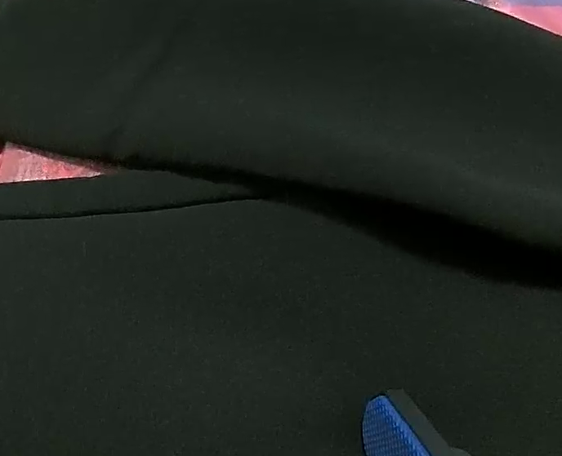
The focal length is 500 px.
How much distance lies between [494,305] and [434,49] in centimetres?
9.2

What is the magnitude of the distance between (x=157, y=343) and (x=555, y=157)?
0.459ft

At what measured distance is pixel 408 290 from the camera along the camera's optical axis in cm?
13.6

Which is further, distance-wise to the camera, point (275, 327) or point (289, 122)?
point (289, 122)

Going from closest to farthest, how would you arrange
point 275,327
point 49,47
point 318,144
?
point 275,327 → point 318,144 → point 49,47

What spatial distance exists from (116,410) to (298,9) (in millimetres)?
151

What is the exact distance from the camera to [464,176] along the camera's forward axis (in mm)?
146

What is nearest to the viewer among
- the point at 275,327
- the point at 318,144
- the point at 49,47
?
the point at 275,327

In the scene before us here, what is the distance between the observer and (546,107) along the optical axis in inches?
6.28

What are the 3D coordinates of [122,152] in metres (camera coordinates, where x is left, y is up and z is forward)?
(0.057, 0.029, 0.178)

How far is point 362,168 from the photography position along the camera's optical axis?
0.502 ft

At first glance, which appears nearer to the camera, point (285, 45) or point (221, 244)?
point (221, 244)

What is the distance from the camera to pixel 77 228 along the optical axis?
159 mm

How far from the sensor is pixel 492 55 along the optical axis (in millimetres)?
167

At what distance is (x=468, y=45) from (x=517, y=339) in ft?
0.342

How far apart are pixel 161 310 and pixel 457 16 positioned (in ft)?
0.494

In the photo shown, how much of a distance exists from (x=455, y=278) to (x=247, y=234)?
0.207 ft

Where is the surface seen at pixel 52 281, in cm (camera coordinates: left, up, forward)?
(7.1, -1.7, 14.5)

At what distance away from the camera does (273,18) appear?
0.587 ft

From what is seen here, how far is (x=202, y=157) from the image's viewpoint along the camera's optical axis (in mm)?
168

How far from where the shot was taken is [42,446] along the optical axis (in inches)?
4.34

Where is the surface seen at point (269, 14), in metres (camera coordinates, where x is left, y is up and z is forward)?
(0.001, 0.080, 0.179)
